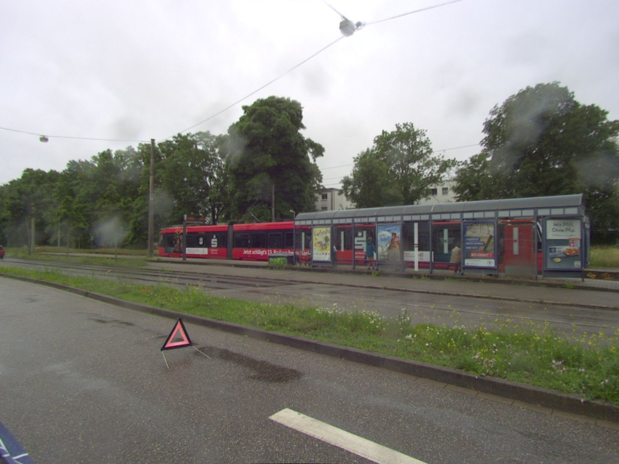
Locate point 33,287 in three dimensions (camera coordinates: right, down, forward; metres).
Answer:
(-9.16, 1.80, 12.48)

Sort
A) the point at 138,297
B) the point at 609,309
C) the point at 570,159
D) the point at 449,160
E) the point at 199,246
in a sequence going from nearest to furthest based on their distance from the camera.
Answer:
1. the point at 138,297
2. the point at 609,309
3. the point at 199,246
4. the point at 570,159
5. the point at 449,160

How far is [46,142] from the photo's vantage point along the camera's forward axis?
26091mm

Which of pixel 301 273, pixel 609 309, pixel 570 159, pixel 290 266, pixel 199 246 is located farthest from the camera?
pixel 570 159

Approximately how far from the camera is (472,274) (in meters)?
16.4

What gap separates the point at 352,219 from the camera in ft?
63.5

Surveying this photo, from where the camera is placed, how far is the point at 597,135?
40.1 meters

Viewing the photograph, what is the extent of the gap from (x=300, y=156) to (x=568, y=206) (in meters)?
34.2

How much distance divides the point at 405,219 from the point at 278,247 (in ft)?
48.3

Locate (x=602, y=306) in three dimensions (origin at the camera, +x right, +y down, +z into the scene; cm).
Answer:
(771, 190, 1047)

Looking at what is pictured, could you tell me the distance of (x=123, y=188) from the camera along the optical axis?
64.5 metres

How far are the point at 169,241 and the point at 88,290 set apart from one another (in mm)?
31657

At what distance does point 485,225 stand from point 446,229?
4.84 ft

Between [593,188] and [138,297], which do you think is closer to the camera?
[138,297]

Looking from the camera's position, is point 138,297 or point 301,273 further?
point 301,273

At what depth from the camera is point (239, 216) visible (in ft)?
162

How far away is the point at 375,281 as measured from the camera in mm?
16132

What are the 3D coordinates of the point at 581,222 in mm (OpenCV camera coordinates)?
(9665, -316, 14116)

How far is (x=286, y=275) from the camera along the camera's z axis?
19.4m

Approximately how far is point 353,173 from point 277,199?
12251 mm

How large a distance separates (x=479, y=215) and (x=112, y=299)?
13.4 meters

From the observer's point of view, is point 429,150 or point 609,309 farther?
point 429,150

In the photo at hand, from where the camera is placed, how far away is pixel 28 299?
9774 millimetres
